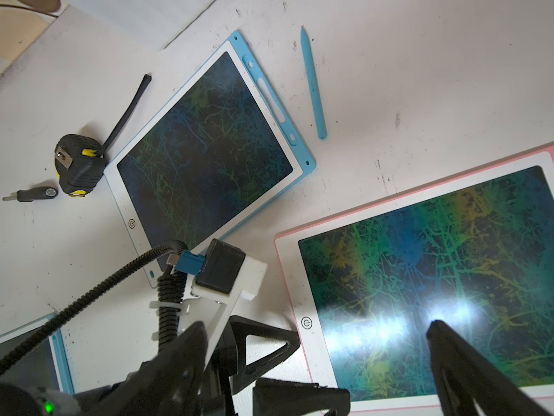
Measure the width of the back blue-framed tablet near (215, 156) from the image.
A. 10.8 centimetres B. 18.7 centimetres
B
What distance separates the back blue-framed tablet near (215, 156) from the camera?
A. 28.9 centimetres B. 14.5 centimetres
A
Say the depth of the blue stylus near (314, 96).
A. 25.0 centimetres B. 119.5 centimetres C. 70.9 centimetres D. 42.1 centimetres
A
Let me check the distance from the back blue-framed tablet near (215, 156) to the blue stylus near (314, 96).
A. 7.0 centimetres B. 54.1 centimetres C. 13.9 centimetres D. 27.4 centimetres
C
